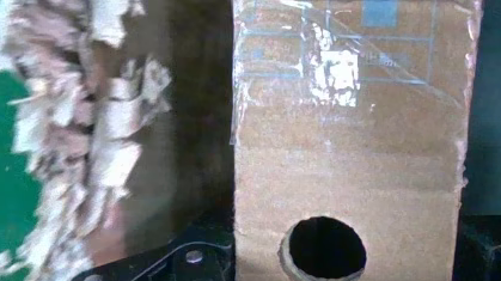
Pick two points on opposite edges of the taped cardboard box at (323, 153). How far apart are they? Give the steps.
True size ≈ 5.4 cm
Endpoints: (234, 153), (464, 153)
Apparent size = 464 − 234 = 230 px
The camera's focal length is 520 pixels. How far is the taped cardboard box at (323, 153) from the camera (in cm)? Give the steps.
Distance from the camera = focal length × true size / apparent size = 520 × 5.4 / 230 = 12.2 cm
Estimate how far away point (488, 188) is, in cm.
28.1
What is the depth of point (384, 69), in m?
0.117
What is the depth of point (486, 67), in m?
0.271
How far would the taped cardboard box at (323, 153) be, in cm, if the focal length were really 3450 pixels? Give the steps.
Distance from the camera = focal length × true size / apparent size = 3450 × 5.4 / 230 = 81.0 cm
